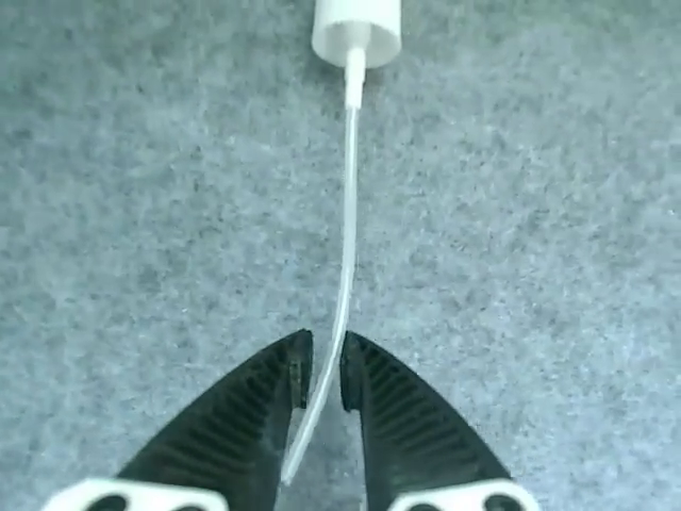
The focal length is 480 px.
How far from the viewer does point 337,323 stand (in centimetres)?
13.5

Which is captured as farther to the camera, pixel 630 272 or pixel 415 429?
pixel 630 272

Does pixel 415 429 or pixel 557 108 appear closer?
pixel 415 429

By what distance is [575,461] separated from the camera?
0.463ft

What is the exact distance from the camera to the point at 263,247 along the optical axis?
134 mm

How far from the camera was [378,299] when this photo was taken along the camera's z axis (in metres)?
0.137

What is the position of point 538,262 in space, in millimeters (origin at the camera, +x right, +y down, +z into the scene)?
(54, 2, 141)

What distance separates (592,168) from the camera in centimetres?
14.3

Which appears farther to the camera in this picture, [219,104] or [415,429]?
[219,104]

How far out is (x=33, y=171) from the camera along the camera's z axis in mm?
130

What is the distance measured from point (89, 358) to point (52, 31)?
0.090m

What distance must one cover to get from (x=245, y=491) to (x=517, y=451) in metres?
0.092

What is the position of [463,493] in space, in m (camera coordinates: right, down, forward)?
(0.017, 0.037, 0.075)

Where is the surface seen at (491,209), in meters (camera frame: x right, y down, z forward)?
(0.040, -0.014, 0.140)

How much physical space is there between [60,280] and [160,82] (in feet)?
0.198

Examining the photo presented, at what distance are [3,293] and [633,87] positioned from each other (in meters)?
0.188

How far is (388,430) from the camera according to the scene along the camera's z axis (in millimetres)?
92

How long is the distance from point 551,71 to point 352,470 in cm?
12.9

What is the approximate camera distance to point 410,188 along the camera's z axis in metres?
0.138

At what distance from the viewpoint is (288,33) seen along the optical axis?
13.6cm

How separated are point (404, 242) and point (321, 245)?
2.4cm
